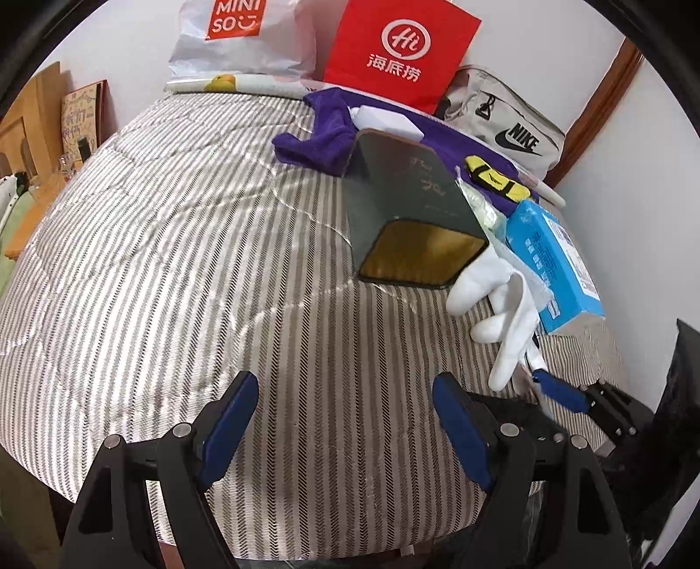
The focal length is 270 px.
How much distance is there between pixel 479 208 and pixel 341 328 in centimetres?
14.8

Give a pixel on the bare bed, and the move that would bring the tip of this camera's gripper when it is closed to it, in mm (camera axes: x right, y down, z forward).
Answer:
(174, 262), offset (-112, -62, 20)

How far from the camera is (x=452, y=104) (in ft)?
1.319

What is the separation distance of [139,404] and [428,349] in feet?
0.600

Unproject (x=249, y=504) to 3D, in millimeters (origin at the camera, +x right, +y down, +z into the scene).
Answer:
(-48, 100, 100)

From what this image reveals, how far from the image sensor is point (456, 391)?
9.5 centimetres

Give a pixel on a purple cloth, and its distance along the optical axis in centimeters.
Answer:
(323, 140), 21.3 centimeters

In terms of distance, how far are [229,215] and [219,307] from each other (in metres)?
0.079

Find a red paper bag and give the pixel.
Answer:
(393, 47)

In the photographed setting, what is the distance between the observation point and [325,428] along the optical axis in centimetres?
13.2

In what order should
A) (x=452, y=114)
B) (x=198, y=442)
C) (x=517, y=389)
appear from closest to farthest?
(x=198, y=442) → (x=517, y=389) → (x=452, y=114)

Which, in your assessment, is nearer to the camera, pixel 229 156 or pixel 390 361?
pixel 390 361

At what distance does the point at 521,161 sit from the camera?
0.439 m

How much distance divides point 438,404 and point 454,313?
0.088 meters

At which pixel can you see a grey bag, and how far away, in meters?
[512,127], 0.388 meters

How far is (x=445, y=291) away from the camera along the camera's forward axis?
0.208 metres

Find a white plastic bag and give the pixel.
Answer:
(236, 34)

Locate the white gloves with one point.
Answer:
(502,306)

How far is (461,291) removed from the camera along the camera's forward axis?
6.43 inches

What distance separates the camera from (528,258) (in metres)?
0.257

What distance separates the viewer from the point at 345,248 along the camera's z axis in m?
0.198

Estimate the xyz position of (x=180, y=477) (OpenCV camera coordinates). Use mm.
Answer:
(-43, 45, 49)

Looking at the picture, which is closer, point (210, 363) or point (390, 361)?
point (210, 363)
